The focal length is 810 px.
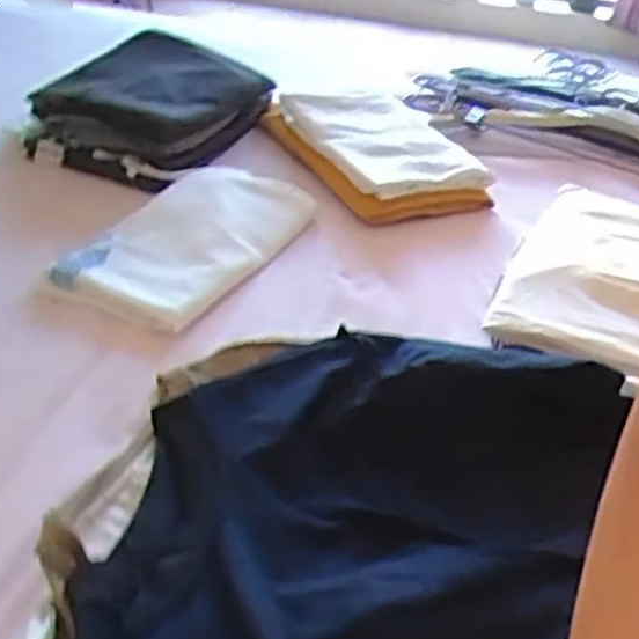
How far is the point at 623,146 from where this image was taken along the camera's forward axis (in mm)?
1013

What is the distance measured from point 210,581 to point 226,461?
0.091m

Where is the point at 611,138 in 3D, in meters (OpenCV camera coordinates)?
(0.371, -0.230, 1.021)

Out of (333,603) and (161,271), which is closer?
(333,603)

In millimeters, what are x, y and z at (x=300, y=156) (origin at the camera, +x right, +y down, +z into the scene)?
(-21, -184, 920)

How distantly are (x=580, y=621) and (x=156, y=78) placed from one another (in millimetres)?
790

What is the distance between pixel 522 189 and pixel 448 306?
0.263m

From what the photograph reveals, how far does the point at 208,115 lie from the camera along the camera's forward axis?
89.6cm

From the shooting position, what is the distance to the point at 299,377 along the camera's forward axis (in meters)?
0.591

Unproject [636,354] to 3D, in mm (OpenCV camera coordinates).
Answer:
(248, 28, 627)

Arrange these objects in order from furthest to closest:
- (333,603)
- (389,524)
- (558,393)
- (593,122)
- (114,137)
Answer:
(593,122), (114,137), (558,393), (389,524), (333,603)

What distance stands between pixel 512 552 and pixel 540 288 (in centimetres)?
28.7

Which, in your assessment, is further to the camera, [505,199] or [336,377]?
[505,199]

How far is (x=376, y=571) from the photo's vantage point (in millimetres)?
448

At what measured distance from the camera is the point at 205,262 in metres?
0.707

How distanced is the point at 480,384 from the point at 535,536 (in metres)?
0.115

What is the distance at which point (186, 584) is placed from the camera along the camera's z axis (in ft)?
1.469

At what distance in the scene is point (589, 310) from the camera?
65.7cm

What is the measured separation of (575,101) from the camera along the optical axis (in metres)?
1.096

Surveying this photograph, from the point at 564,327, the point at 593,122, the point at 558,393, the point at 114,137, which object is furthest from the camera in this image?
the point at 593,122

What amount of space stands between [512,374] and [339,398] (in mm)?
120

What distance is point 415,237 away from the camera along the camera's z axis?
82.0cm

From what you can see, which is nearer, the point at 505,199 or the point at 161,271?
the point at 161,271
